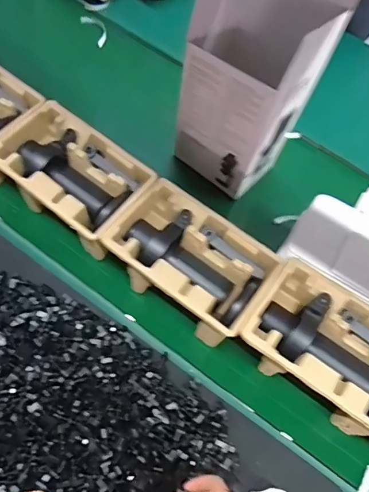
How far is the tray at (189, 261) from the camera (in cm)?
64.6
